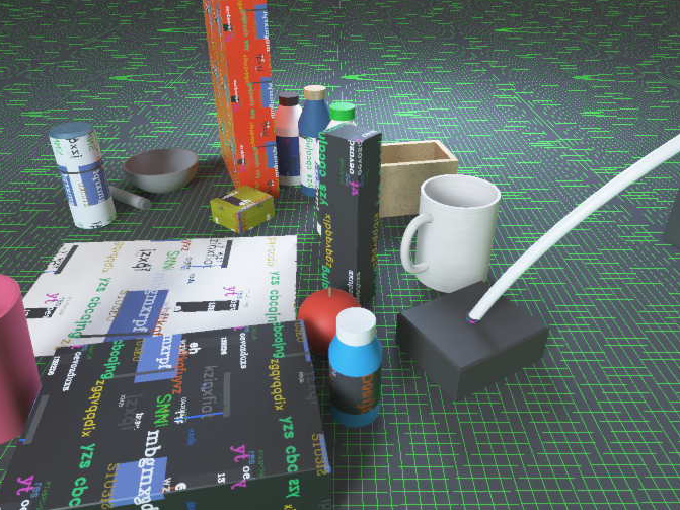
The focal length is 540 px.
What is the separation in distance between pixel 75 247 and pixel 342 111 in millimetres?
376

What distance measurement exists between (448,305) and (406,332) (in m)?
0.049

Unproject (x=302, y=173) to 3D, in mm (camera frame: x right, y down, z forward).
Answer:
(-55, -120, 794)

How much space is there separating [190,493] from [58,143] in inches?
19.22

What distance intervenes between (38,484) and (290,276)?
33.6cm

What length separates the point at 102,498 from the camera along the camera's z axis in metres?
0.333

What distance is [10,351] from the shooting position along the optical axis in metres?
0.403

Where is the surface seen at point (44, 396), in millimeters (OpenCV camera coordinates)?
(-218, 104, 402)

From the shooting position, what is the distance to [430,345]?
18.65 inches

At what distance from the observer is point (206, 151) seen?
3.140 feet

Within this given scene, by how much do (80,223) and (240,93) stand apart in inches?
10.68

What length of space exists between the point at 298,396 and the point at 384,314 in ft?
0.620

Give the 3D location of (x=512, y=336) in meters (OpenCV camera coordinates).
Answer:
(0.153, 0.072, 0.479)

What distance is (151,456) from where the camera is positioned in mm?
358

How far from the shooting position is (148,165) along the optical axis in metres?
0.851

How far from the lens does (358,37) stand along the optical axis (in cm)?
185.2

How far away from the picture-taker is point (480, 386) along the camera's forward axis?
1.554ft

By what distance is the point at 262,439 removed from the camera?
1.210ft
